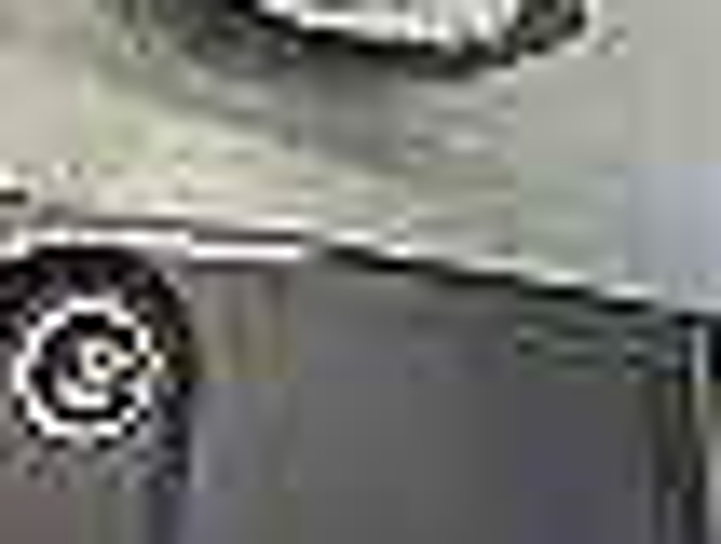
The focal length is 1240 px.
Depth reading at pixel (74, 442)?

From where the picture was taken, pixel (74, 442) is about 48.2 cm away.

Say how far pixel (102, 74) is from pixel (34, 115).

The estimated distance from pixel (34, 115) to pixel (102, 74) is 5.1 cm.

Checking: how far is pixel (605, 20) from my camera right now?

Looking through the camera, pixel (605, 20) is about 97.0 cm away.

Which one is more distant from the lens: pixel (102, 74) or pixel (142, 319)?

Out of pixel (102, 74) and pixel (142, 319), the one further from the camera is pixel (102, 74).

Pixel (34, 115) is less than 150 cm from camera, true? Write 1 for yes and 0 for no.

1

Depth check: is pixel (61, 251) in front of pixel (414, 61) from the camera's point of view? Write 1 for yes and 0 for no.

1

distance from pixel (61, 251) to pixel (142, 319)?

Straight-line distance, pixel (61, 251) to pixel (142, 319): 4.2 cm.

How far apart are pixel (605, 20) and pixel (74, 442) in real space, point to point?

The distance of pixel (605, 20) from pixel (74, 442) is about 63.4 cm.

